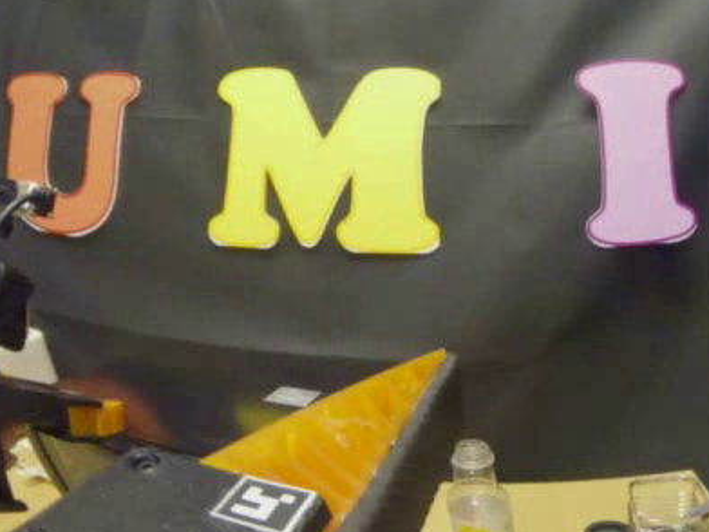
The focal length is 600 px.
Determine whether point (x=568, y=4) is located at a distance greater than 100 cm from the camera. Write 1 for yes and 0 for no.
0
